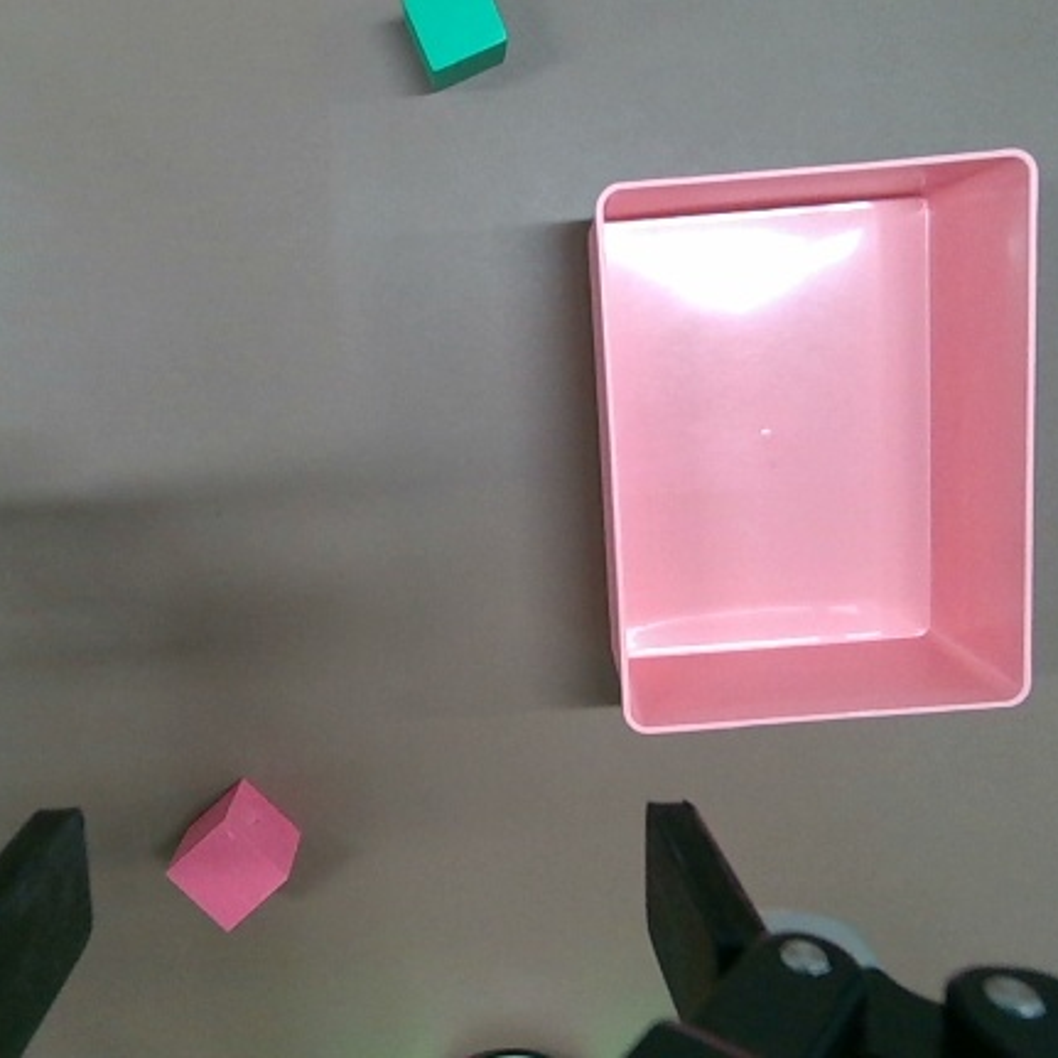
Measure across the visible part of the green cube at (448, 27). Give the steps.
True size: about 5.0 cm
Edge pixels: (416, 41), (496, 9)
Apparent size = sqrt((496 - 416)^2 + (41 - 9)^2) = 86 px
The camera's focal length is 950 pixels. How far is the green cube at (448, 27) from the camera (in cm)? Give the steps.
Distance from the camera = focal length * true size / apparent size = 950 * 5.0 / 86 = 55.2 cm
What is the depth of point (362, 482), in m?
0.650
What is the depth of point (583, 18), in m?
0.597
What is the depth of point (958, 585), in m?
0.618
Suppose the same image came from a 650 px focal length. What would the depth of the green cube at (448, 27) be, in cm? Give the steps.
Distance from the camera = focal length * true size / apparent size = 650 * 5.0 / 86 = 37.8 cm
